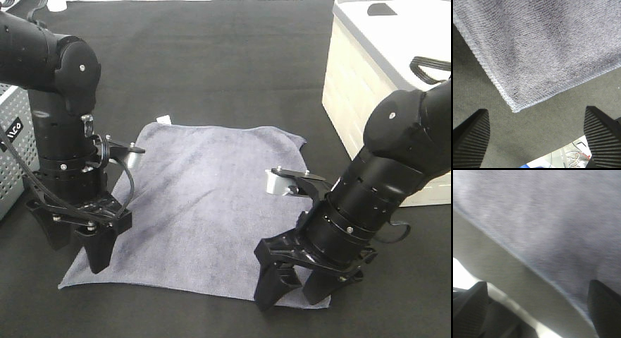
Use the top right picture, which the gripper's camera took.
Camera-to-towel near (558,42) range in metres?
around 0.132 m
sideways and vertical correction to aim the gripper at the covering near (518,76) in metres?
0.014 m left, 0.018 m up
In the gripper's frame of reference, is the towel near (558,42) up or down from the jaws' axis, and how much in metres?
0.047 m up
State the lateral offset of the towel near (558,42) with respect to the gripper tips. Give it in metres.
0.017 m right
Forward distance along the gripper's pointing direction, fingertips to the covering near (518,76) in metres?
around 0.037 m
